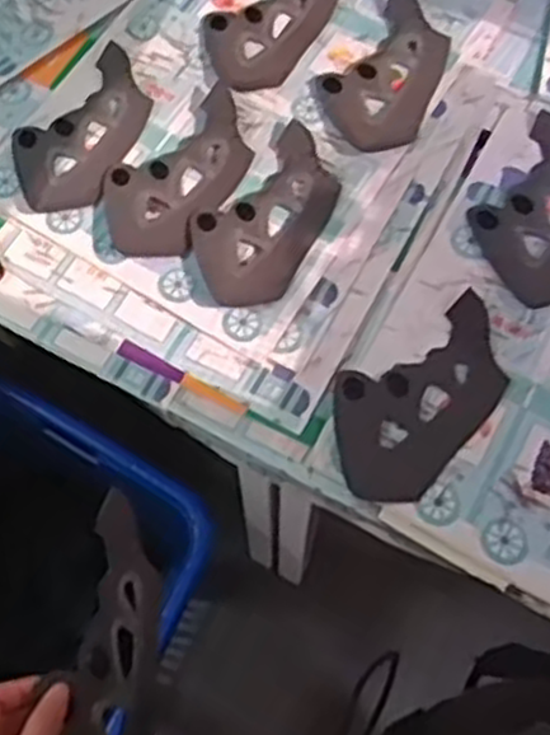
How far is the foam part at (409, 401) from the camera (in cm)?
88.8
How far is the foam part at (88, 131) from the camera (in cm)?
104.7
